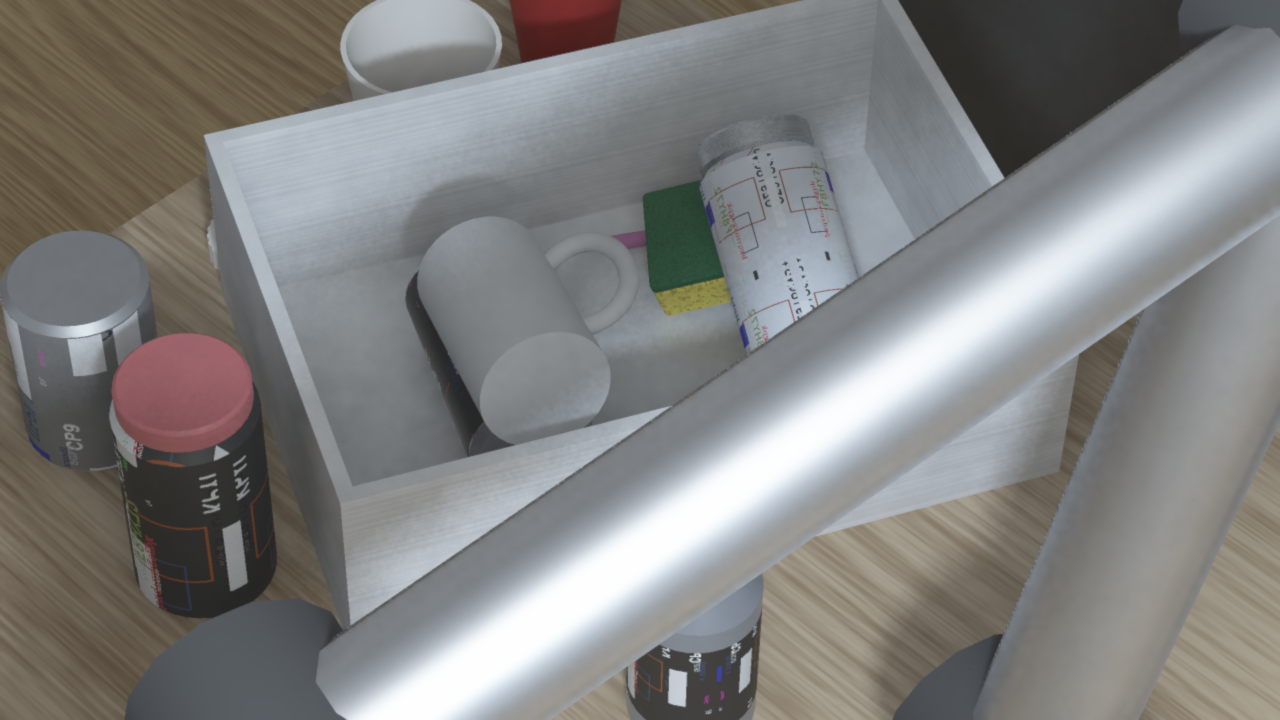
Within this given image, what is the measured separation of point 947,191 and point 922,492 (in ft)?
0.561

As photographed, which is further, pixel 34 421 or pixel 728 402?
pixel 34 421

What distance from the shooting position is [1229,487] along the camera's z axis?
1.264 meters

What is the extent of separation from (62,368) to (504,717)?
0.580 metres

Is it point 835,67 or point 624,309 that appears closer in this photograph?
point 624,309

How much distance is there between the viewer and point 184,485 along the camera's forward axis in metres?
1.537

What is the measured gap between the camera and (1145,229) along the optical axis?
1.122 metres

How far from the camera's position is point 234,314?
1738 millimetres

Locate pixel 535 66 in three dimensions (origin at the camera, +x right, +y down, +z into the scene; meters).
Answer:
(-0.055, -0.155, 1.718)

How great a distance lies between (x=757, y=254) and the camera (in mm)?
1658

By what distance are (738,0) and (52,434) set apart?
1.527 metres

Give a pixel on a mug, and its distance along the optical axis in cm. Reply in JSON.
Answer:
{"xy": [522, 324], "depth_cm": 154.9}

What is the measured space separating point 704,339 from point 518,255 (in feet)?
0.593

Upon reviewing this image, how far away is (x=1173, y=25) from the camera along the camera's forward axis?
1.986 meters

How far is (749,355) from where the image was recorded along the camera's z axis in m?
1.137

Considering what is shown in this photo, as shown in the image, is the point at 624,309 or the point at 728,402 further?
the point at 624,309

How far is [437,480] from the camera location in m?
1.528

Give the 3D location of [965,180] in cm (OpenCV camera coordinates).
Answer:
(17.0, -9.4, 169.9)
